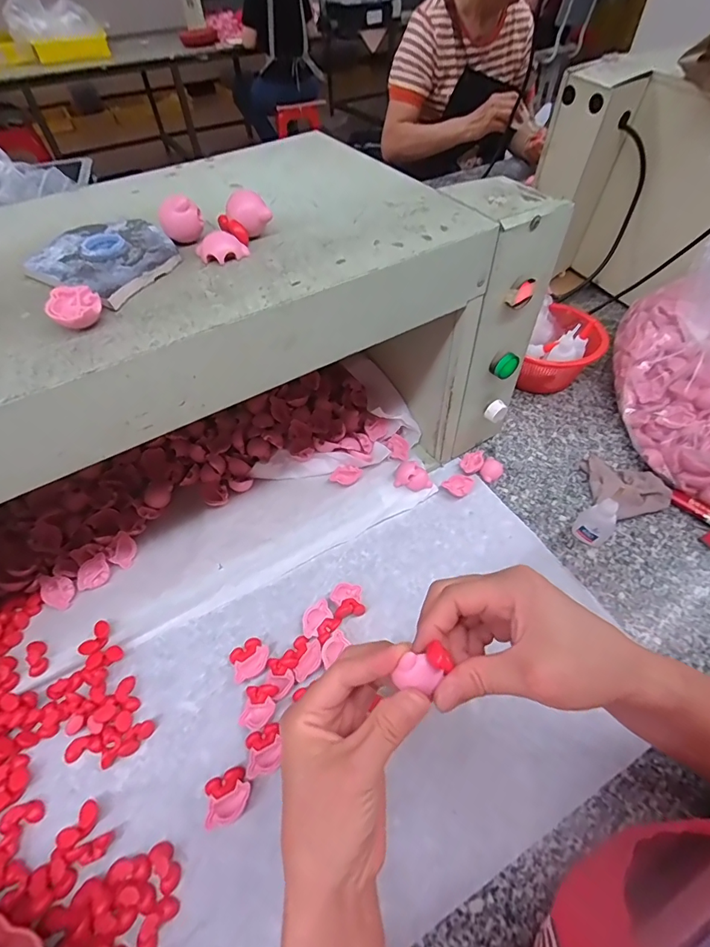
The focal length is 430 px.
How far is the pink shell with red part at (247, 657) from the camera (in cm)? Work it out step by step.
Opposite edges: (231, 663), (268, 647)
Physical size ~ 3.9 cm
Size in the image = sqrt((268 - 231)**2 + (663 - 647)**2) = 40 px
Distance from the camera = focal length * physical size / size in the image = 430 * 3.9 / 40 = 41.9 cm
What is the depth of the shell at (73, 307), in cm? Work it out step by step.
Opposite edges: (44, 308), (102, 308)
Physical size ~ 3.4 cm
Size in the image = 102 - 44 = 58 px
Distance from the camera = focal length * physical size / size in the image = 430 * 3.4 / 58 = 25.2 cm
